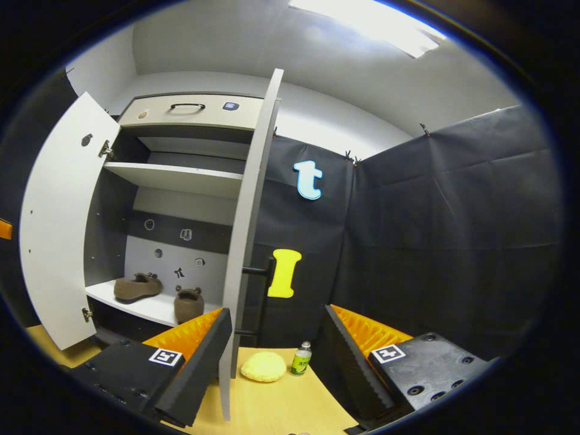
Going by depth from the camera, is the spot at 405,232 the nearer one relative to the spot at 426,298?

no

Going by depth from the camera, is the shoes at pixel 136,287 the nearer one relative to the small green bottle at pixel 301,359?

yes

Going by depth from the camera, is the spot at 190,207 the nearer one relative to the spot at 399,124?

yes

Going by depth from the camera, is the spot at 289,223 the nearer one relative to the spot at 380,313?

no

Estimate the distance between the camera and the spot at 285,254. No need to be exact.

about 106 cm

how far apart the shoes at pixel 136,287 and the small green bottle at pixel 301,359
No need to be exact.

about 68 cm

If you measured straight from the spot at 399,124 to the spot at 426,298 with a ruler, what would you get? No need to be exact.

about 249 cm

